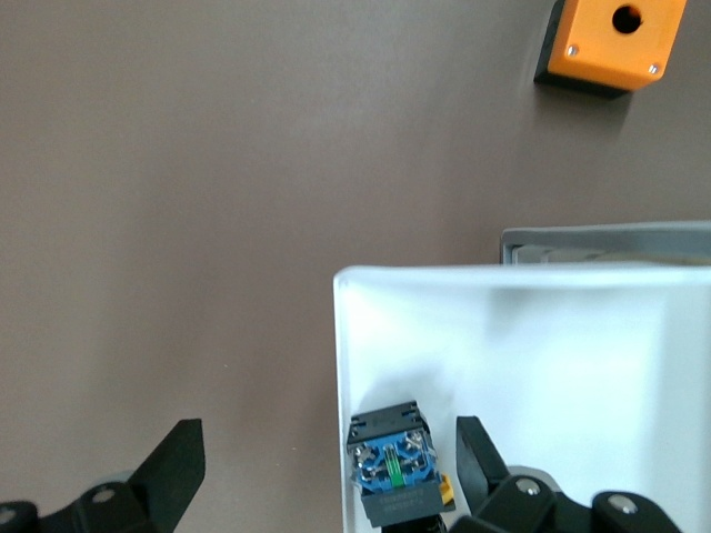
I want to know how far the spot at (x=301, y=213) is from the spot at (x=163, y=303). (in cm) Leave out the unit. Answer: 16.0
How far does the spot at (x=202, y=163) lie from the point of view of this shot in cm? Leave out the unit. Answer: 39.6
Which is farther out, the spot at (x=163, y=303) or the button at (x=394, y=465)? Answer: spot at (x=163, y=303)
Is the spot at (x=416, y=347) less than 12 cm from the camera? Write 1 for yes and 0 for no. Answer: 0
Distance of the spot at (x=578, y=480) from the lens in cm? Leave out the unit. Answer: 20.5
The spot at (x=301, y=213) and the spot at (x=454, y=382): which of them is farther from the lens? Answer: spot at (x=301, y=213)
